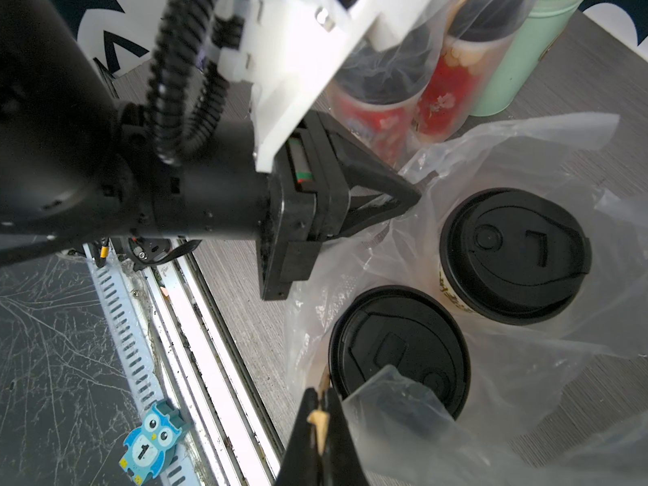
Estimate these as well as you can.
Measure how far the brown stick located at (318, 418) and the mint holder located at (508, 71) are from each other.
=> About 0.424 m.
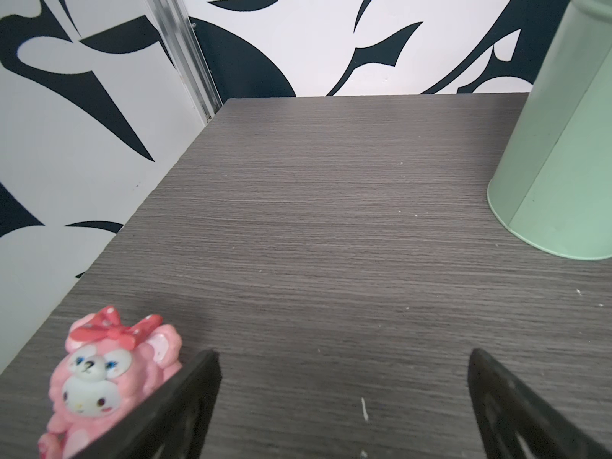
Measure how far pixel (295, 71) and the pink figurine located at (102, 381) are from each other.
=> About 0.405 m.
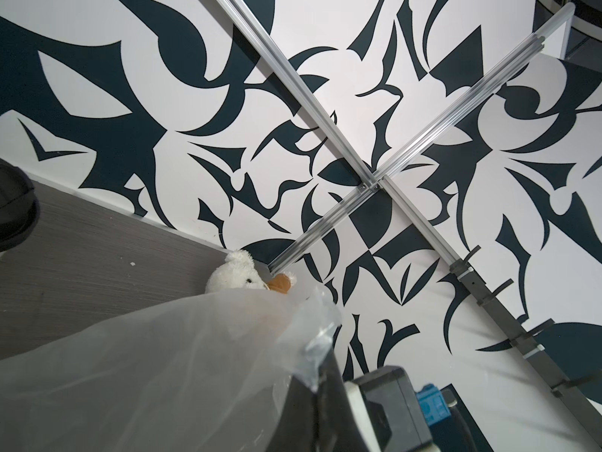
Measure how far pixel (531, 304) and pixel (119, 58) are from each other.
=> About 0.828 m.
